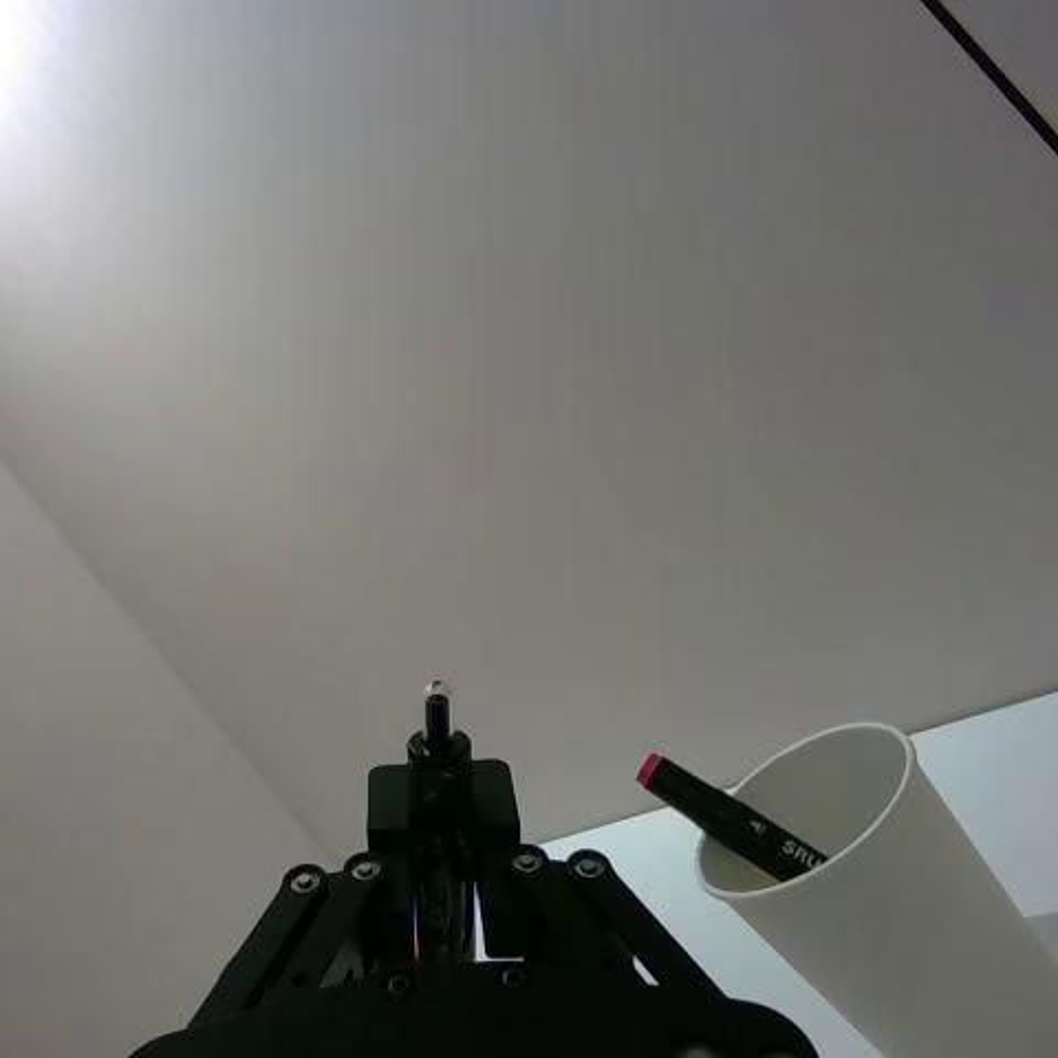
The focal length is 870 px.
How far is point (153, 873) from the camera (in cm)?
90.2
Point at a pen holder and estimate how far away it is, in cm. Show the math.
Position in the image: (904, 931)
Opposite edges: (812, 982), (988, 869)
Apparent size = √((988 − 812)² + (982 − 869)²) = 209 px
Actual size ≈ 6.8 cm
Depth = focal length × actual size / apparent size = 870 × 6.8 / 209 = 28.3 cm
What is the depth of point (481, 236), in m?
0.532
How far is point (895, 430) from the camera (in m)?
0.439
